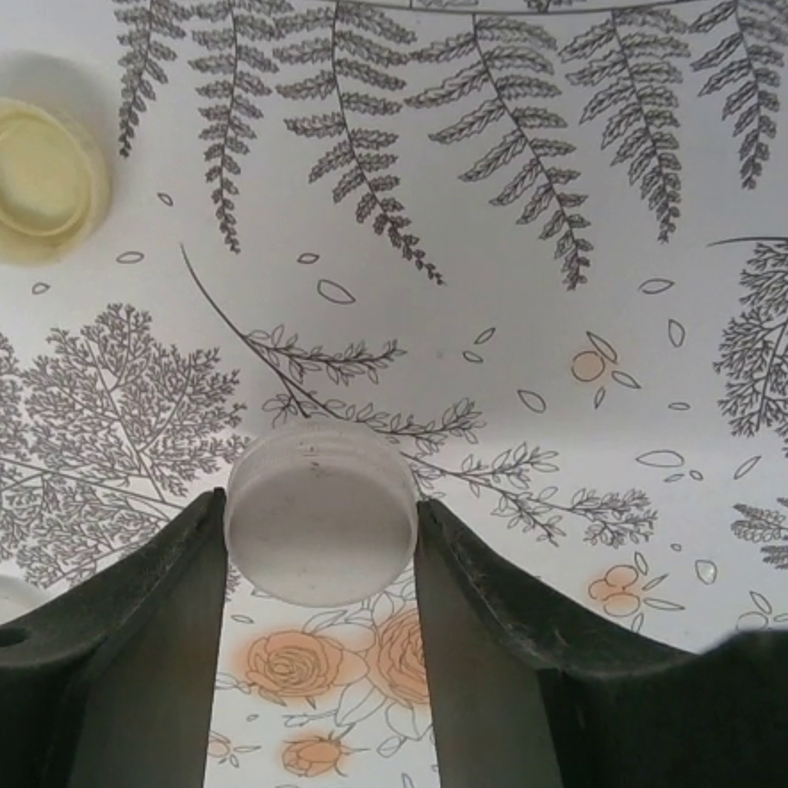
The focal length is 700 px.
To drag the pale yellow cap at (24, 173) toward the middle of the image, which side of it do you hold, right or left?
Answer:
right
Suppose the whitish cap at (321, 508) gets carried past the pale yellow cap at (24, 173) to its far side. Would it go right or left across the image?
Answer:
left
If a gradient fades the image to black at its bottom edge, which of the whitish cap at (321, 508) or the pale yellow cap at (24, 173) would be dimmed more?
Answer:
the whitish cap
